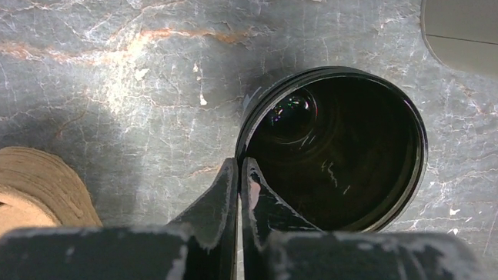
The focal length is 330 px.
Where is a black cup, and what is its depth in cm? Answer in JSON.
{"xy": [333, 137], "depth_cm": 20.2}
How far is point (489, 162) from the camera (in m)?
0.31
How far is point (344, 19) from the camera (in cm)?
24.3
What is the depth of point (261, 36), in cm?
23.7
